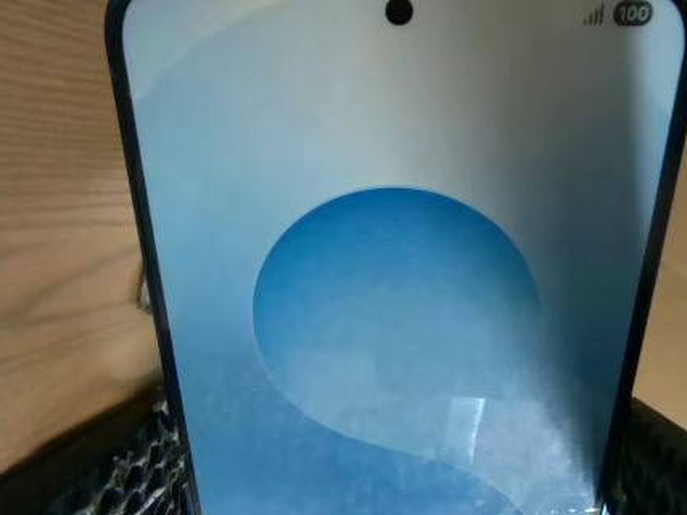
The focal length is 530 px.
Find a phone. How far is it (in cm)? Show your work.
Position in the image: (403, 126)
Edge pixels: (142, 245), (660, 245)
Apparent span = 660 - 142 = 518 px
Real span ≈ 7.6 cm
Depth = focal length * real span / apparent span = 530 * 7.6 / 518 = 7.8 cm
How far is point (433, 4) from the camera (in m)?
0.066
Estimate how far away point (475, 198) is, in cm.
7.4
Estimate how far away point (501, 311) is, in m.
0.079
